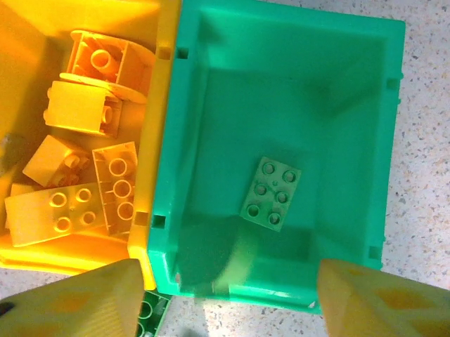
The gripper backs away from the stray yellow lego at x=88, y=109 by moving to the right.
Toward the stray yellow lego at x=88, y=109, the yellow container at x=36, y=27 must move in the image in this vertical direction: down.
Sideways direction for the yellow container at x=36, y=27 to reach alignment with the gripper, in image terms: right.
